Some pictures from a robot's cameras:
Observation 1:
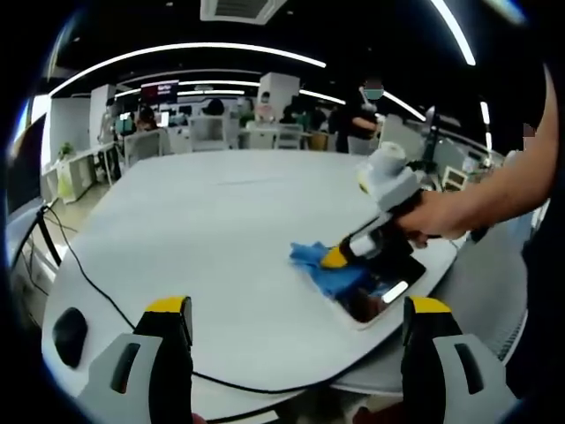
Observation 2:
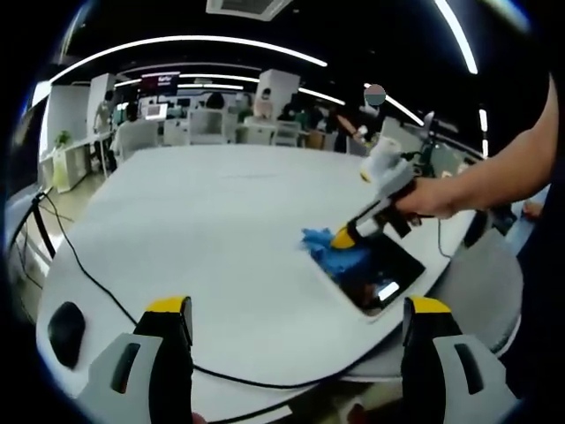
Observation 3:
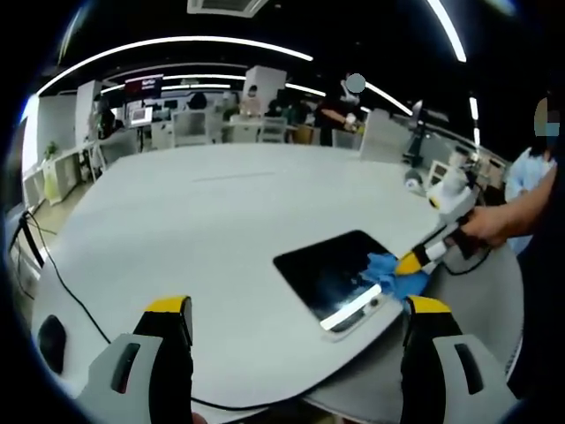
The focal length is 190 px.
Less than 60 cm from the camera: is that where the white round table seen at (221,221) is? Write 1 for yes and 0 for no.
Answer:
1
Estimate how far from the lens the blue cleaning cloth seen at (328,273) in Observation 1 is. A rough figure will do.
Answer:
27 cm
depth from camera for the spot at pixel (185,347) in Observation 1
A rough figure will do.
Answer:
6 cm
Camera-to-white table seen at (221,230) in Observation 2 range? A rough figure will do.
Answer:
34 cm
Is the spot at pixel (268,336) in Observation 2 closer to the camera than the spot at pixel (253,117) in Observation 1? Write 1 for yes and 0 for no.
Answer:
1
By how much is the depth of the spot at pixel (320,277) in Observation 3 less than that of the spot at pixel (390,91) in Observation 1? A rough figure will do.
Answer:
272 cm
